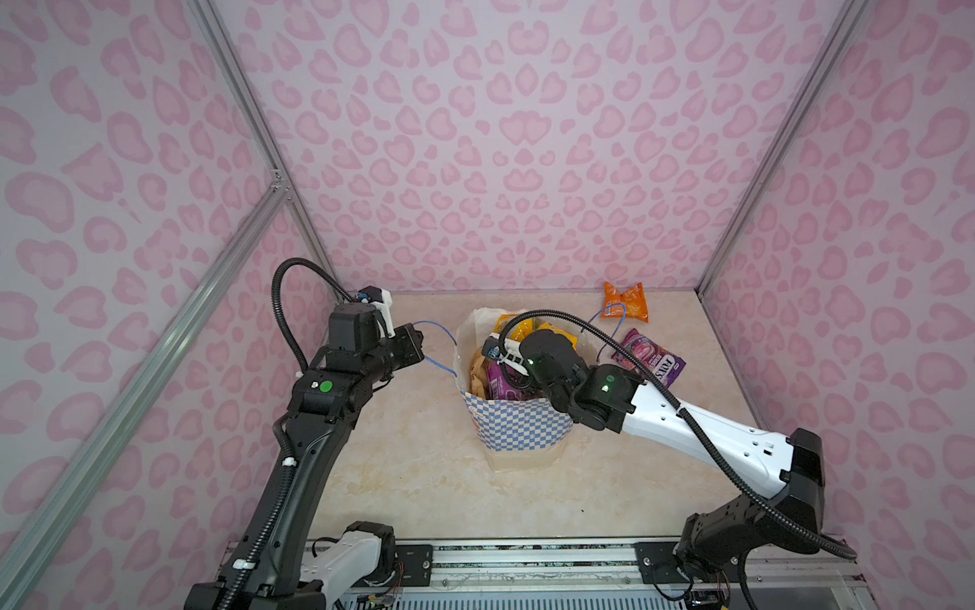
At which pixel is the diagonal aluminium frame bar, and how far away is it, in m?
(154, 370), 0.577 m
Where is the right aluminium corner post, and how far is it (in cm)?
(852, 11), 70.2 cm
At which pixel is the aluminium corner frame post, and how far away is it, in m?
(209, 13), 0.686 m
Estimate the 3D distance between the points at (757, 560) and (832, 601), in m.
0.128
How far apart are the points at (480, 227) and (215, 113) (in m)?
0.618
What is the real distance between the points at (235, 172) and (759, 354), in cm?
133.0
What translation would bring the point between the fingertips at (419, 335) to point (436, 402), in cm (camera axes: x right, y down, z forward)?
-0.9, 18.0, 25.0
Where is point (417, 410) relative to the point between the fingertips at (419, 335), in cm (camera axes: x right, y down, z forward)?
-5.7, 19.7, 23.5
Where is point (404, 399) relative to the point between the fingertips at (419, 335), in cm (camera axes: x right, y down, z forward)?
-9.3, 17.3, 25.5
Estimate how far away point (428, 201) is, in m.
1.019
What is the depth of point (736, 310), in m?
1.118
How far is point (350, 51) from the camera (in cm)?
76.8
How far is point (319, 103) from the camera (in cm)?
83.3
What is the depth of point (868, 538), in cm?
73.6
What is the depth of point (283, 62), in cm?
77.4
